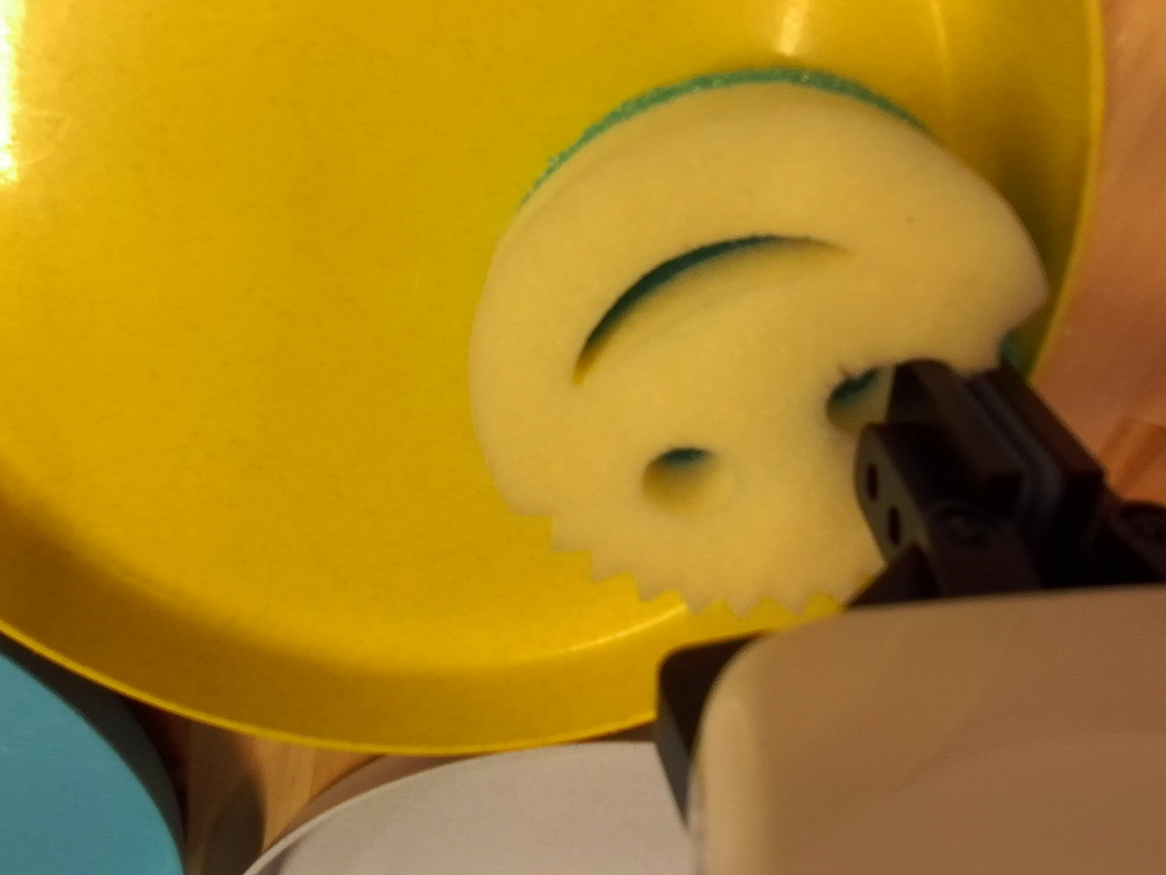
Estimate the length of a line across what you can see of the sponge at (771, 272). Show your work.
Real size ≈ 9.5 cm
Opposite edges: (591, 562), (873, 108)
Size in the image = √((873 - 591)² + (562 - 108)²) = 534 px
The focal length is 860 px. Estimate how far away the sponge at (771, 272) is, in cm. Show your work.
Depth = focal length × real size / size in the image = 860 × 9.5 / 534 = 15.3 cm
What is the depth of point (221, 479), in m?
0.20
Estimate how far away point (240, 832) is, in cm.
27.2
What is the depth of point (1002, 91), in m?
0.16
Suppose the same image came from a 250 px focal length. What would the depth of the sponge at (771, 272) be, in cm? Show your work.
Depth = focal length × real size / size in the image = 250 × 9.5 / 534 = 4.4 cm
